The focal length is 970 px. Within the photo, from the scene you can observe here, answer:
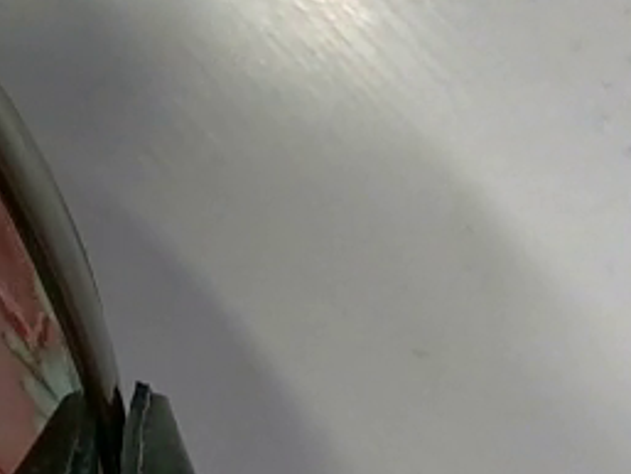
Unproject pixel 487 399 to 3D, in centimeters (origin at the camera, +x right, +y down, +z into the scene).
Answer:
(4.2, 4.1, 24.9)

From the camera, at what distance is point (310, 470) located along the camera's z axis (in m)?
0.254

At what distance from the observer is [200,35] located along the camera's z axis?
0.262m

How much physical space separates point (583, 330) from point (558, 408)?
0.020 m

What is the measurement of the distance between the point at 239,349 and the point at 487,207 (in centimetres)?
7.3

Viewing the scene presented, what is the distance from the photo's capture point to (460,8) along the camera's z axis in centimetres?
25.5

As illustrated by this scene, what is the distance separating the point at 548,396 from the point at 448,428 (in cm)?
2.5

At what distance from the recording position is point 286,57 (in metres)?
0.259

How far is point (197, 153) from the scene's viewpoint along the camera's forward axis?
0.261m

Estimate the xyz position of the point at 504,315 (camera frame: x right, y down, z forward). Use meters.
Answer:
(0.046, 0.020, 0.250)

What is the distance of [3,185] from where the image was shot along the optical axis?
0.466 ft

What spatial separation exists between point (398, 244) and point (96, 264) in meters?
0.082

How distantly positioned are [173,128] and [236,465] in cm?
9.2

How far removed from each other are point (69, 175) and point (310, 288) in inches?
2.92

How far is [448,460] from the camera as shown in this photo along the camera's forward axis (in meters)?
0.250

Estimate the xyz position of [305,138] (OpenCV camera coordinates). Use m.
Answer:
(-0.003, -0.025, 0.258)

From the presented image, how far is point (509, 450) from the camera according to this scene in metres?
0.248

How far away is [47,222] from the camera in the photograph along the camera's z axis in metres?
0.143
